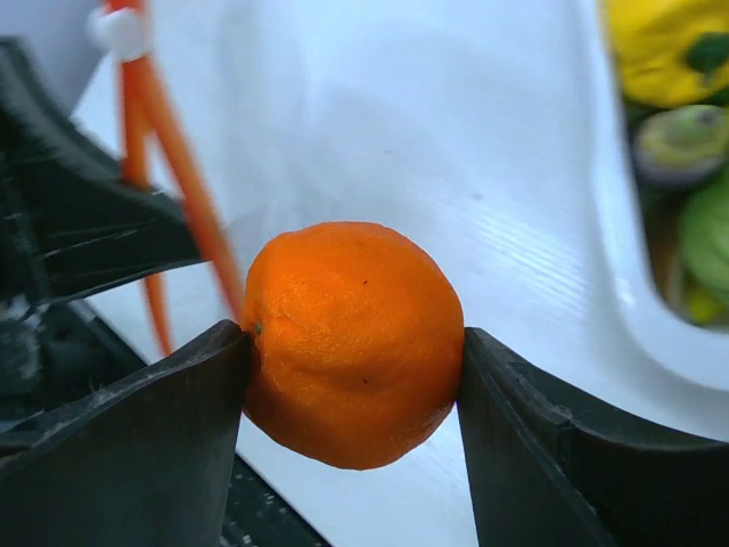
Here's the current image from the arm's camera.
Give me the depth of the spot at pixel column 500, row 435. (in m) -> 0.099m
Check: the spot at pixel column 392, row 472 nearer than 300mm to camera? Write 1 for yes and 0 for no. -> 0
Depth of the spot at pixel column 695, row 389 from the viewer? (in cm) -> 32.1cm
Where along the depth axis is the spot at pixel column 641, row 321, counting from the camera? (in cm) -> 21.1cm
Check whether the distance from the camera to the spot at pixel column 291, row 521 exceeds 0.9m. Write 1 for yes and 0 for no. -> 0
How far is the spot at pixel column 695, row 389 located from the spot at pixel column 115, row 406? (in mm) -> 357mm
